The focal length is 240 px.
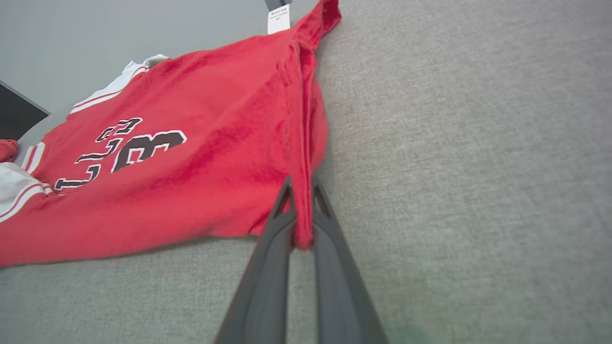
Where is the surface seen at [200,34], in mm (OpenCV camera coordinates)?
(-281, -366, 620)

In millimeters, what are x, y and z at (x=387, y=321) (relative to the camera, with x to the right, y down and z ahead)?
(34, 62, 93)

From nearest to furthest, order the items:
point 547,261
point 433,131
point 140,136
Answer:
point 547,261
point 433,131
point 140,136

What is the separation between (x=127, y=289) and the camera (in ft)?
0.467

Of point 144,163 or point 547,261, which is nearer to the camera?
point 547,261

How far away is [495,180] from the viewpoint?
0.105 meters

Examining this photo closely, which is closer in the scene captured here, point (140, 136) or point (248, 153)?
point (248, 153)

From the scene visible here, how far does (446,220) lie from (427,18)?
0.542 feet

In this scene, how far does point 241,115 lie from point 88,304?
0.539 feet

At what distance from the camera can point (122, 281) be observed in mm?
147

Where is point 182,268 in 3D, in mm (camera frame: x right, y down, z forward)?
(-73, 60, 136)

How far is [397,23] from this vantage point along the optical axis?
18.8 cm

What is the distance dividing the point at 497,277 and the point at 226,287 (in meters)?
0.124

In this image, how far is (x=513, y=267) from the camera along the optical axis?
0.088 meters

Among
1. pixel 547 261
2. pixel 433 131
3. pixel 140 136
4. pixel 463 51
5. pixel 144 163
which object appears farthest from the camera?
pixel 140 136

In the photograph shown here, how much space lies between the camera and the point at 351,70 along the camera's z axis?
174 mm

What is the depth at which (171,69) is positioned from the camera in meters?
0.262

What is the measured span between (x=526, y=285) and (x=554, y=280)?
0.033 feet

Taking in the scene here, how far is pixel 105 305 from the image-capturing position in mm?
143

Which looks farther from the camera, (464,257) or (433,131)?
(433,131)

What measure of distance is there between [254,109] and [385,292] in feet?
0.436

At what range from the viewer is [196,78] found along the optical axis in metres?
0.236

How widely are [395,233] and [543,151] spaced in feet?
0.262
